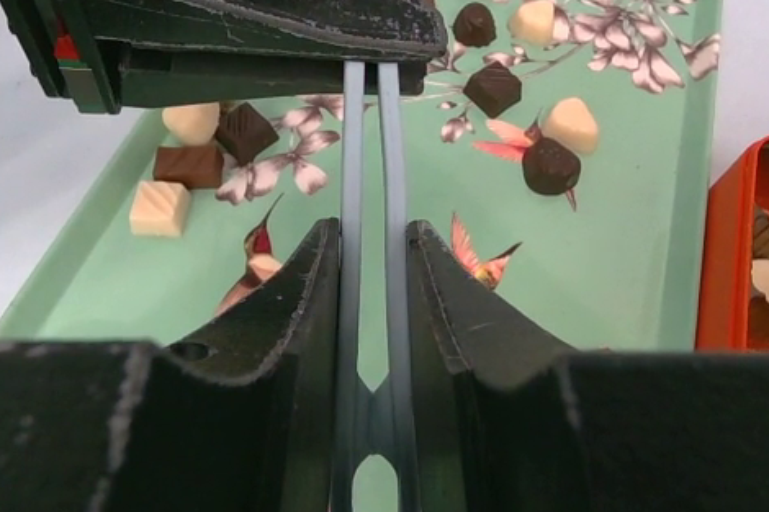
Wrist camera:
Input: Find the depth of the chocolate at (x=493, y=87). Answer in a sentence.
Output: The depth is 15 inches.
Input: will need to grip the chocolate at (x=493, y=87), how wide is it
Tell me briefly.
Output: About 1 inch across.
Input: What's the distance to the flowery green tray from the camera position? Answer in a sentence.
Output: Its depth is about 13 inches.
